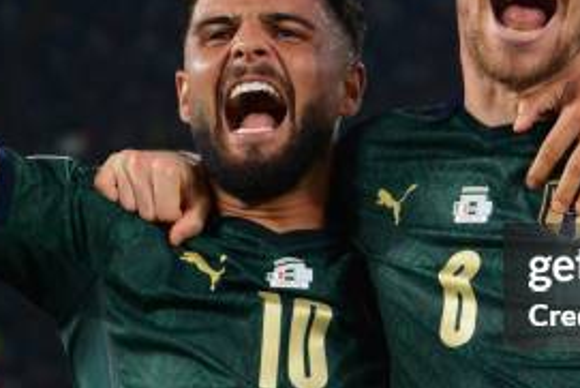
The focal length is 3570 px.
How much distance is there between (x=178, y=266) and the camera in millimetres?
6147

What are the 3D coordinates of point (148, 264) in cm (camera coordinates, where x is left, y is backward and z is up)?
(24, -615, -12)

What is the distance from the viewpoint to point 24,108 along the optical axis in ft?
113

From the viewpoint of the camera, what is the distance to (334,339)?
603cm

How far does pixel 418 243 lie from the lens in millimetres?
5901

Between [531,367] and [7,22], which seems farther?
[7,22]

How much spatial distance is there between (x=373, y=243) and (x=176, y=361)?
39 cm

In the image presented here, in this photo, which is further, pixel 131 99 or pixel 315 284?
pixel 131 99

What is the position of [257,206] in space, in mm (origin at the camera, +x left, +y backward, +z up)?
(57, -6364, -23)

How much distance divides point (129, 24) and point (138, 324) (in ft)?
98.0

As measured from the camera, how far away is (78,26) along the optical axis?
35.9 meters

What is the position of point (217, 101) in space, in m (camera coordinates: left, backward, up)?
(0.13, -6.34, 0.16)

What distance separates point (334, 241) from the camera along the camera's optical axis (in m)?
6.26

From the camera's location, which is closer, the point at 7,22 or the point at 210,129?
the point at 210,129

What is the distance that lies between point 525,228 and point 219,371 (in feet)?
1.96

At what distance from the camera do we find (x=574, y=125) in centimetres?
562

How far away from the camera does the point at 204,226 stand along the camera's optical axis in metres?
6.26

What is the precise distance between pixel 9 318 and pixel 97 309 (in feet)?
83.6

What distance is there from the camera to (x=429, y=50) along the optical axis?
116 ft

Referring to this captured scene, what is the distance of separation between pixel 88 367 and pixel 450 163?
29.0 inches

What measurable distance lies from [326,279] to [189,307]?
0.24 m
